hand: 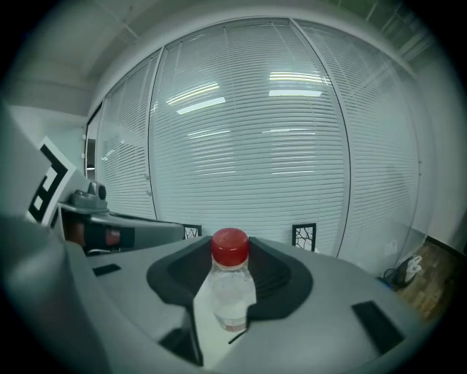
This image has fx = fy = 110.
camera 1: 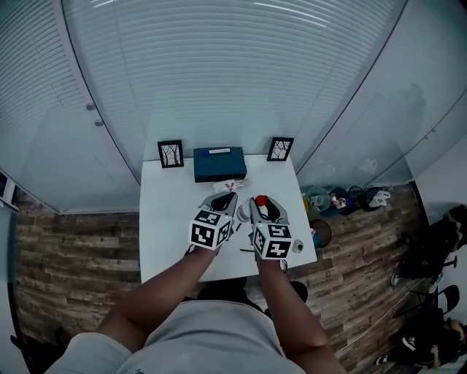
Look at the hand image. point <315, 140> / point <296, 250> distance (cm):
53
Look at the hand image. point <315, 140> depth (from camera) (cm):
41
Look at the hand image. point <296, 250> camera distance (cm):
7
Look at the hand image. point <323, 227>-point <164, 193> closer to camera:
point <323, 227>
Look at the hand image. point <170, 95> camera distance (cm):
50
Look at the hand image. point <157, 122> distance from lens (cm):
54
